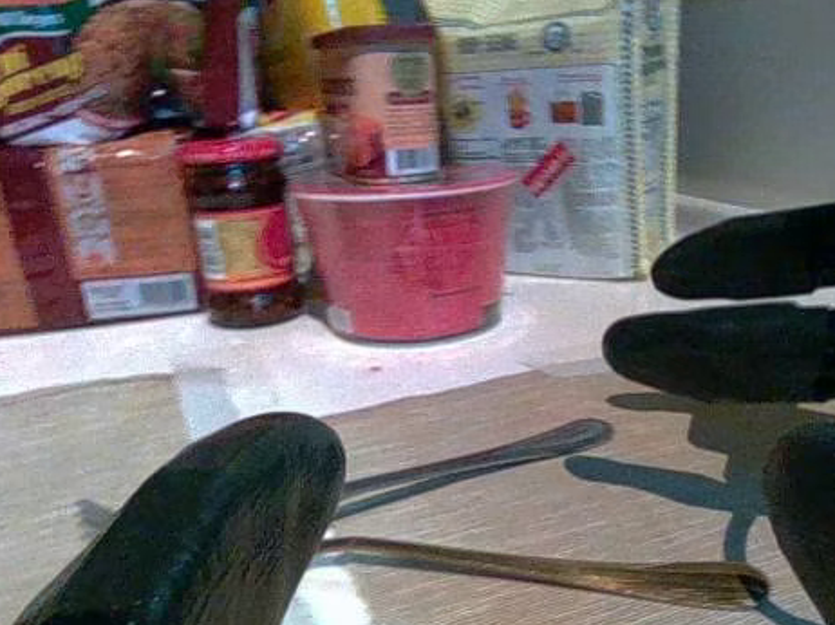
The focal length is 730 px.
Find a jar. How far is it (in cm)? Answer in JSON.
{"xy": [235, 179], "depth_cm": 40.6}
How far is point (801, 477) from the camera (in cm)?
9.5
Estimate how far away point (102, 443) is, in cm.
29.4
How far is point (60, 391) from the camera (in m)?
0.345
